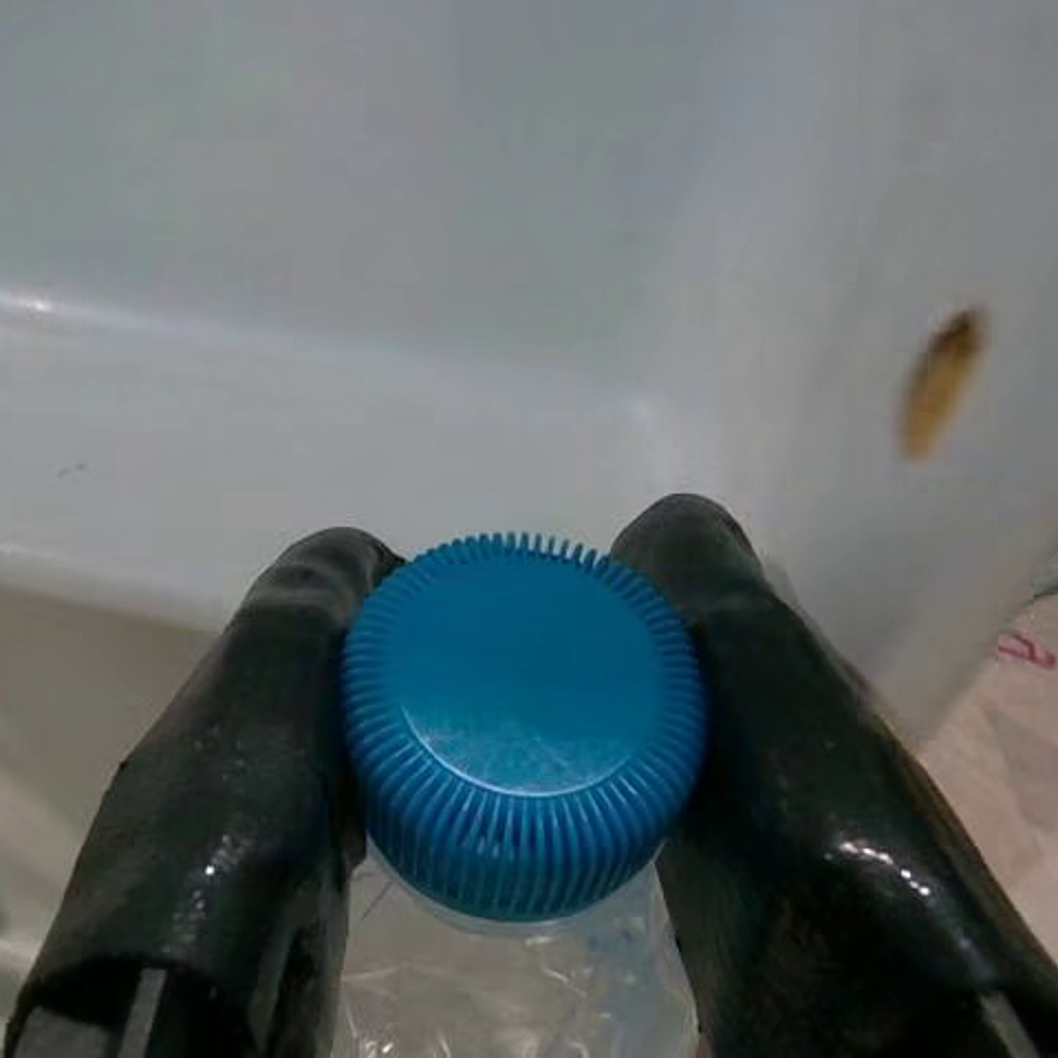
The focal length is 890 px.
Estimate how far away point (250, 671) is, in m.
0.068
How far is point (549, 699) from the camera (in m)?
0.068
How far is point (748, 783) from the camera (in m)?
0.062
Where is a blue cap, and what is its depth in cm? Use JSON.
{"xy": [525, 695], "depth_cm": 6.8}
